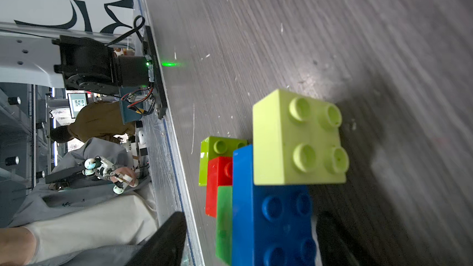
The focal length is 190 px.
Need the left-right offset of the blue brick @ (273, 244) wrt the fingertips. Use cm. Answer: right by 0.7 cm
Need to align with the yellow-green brick @ (301, 155): what's my horizontal and vertical correction? Use cm. Answer: right by 1.5 cm, up by 4.8 cm
